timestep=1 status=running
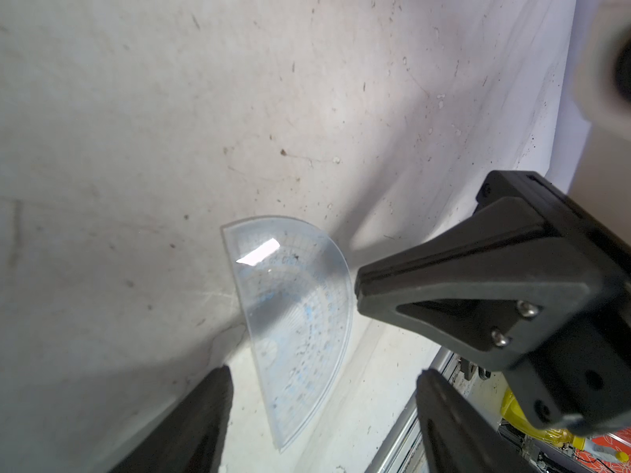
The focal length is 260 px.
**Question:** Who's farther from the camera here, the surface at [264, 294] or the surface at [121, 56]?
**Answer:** The surface at [264, 294]

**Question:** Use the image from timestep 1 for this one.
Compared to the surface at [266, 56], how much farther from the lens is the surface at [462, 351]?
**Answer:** 3.8 cm

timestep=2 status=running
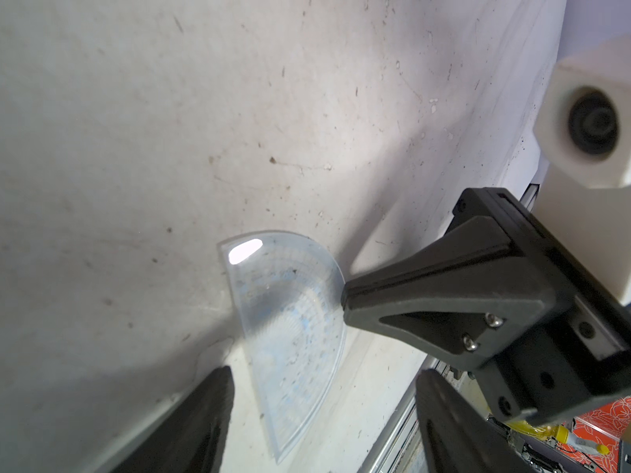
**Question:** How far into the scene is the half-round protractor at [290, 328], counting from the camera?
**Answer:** 11.8 cm

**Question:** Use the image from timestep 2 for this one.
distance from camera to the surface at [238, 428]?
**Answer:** 11.0 cm

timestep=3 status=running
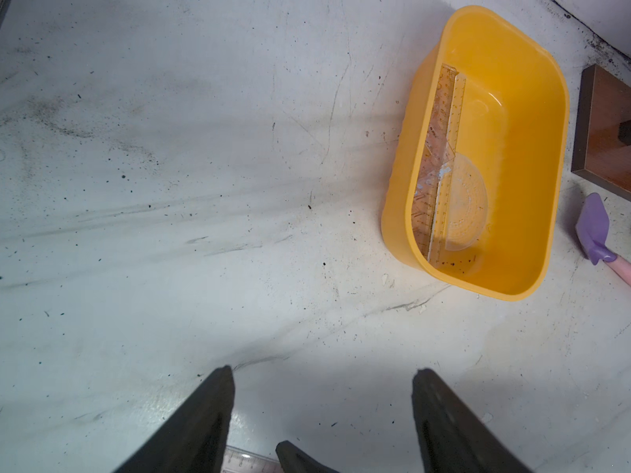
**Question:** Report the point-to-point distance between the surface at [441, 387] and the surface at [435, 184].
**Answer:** 24.2 cm

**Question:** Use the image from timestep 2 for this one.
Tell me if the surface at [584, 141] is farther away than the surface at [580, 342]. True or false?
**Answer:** False

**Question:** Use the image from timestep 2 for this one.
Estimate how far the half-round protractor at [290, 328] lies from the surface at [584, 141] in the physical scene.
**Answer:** 12.3 cm

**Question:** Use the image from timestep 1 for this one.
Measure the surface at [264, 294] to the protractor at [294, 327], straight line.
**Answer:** 2.4 cm

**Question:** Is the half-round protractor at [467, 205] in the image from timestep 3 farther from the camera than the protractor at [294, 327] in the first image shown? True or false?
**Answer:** True

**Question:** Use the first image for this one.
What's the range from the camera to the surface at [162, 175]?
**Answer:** 7.3 cm

